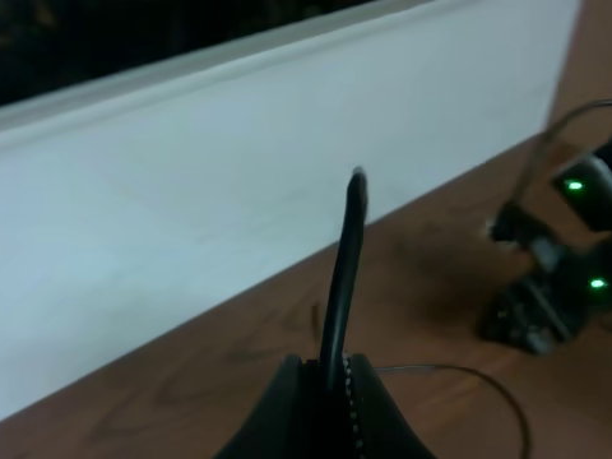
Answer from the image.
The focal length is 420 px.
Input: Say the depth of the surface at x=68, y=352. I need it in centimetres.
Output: That's 59.0 centimetres.
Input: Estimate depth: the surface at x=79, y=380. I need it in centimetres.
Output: Somewhere near 62.3 centimetres.
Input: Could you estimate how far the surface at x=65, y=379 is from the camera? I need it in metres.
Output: 0.613 metres.
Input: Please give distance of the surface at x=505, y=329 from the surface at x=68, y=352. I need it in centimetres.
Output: About 56.8 centimetres apart.
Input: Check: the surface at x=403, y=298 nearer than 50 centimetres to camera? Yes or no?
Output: No.
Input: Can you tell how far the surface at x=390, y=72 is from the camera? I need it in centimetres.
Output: About 62.6 centimetres from the camera.
